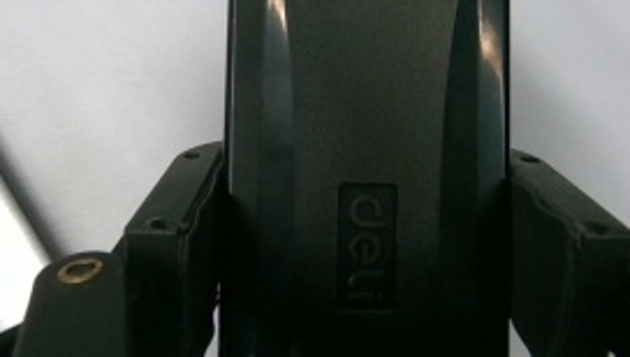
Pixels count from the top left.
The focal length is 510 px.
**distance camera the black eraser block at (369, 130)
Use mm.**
Approx. 77 mm

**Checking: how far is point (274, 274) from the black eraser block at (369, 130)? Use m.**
Approx. 0.026 m

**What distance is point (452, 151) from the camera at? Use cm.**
Approx. 7.8 cm

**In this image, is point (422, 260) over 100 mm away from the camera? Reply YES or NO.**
NO

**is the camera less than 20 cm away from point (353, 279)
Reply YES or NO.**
YES

